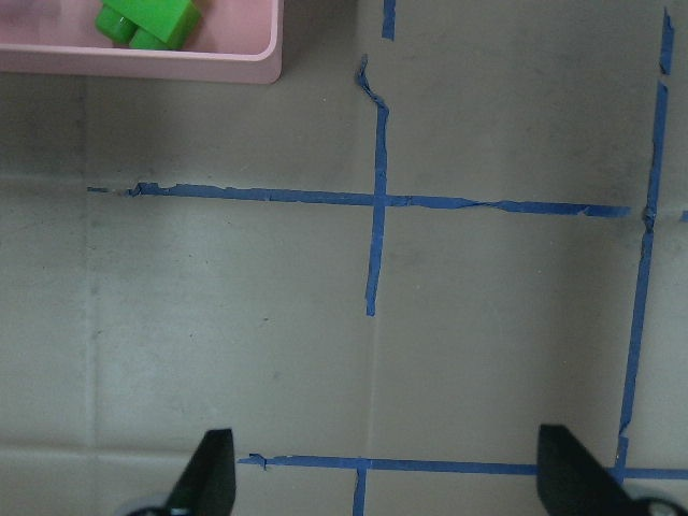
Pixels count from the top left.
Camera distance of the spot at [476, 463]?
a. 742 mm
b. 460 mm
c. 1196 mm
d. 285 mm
b
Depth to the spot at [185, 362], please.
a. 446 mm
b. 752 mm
a
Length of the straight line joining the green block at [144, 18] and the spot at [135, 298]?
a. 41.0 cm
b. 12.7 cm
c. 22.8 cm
c
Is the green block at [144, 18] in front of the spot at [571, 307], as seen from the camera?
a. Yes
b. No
a
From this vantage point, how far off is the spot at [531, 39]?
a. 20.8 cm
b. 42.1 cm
b
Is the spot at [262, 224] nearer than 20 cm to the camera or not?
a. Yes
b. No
b
